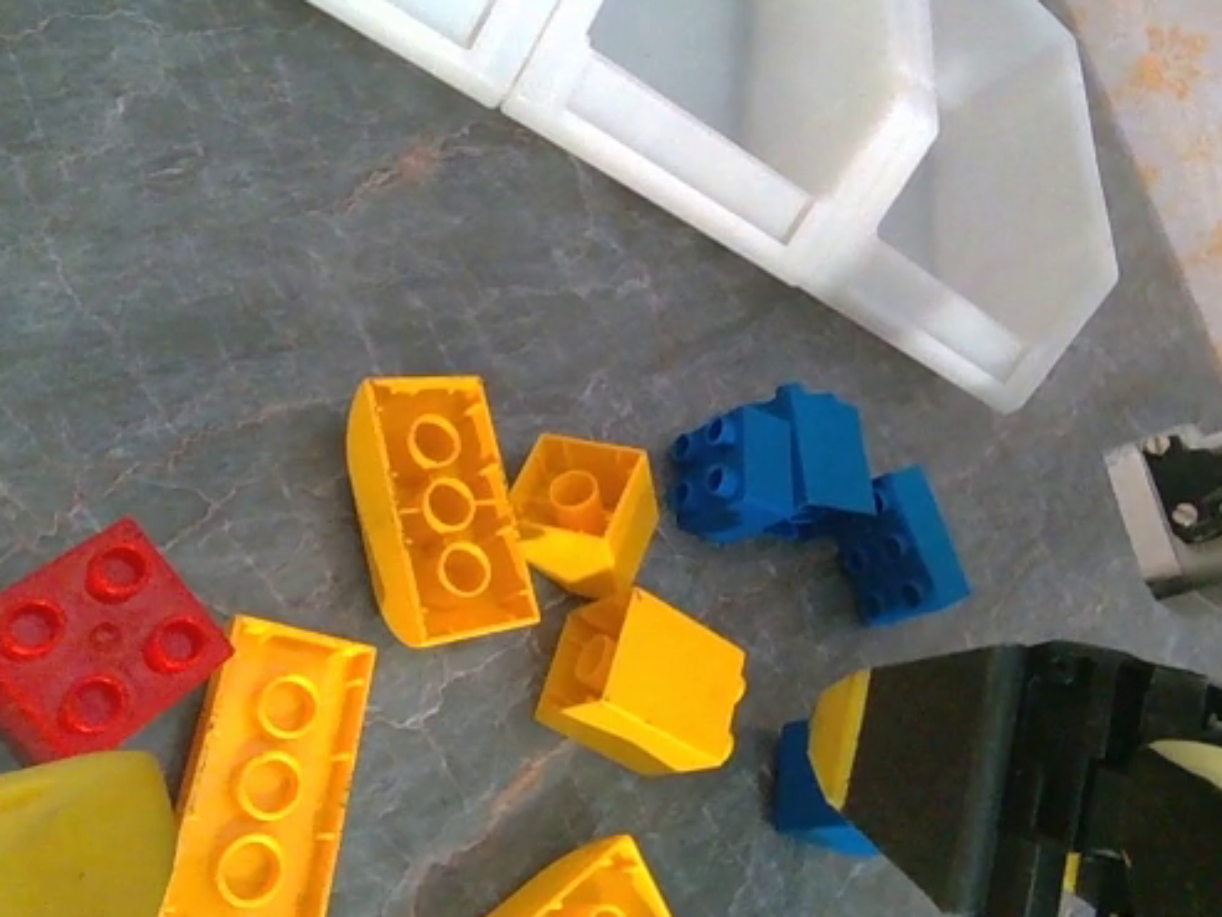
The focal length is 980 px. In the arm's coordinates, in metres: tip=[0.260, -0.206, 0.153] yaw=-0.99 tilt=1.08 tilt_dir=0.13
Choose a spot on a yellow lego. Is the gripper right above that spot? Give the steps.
Yellow lego: pixel (273, 754)
Where the gripper would land: (224, 858)
Gap right in the picture ≈ 0.006 m
Gap up in the picture ≈ 0.019 m
Picture right, in the arm's axes = (cos(yaw), sin(yaw)) = (cos(-0.99), sin(-0.99)) = (0.549, -0.836)
Picture up, in the arm's axes = (-sin(yaw), cos(yaw)) = (0.836, 0.549)
Move = gap right × picture right + gap up × picture up = 0.006 × (0.549, -0.836) + 0.019 × (0.836, 0.549) = (0.019, 0.005) m
Goal = tip + move = (0.260, -0.206) + (0.019, 0.005) = (0.279, -0.201) m
Distance to move = √(0.019² + 0.005²) = 0.01965 m
Lined up (within 0.02 m)? 0.01965 < 0.02, so yes
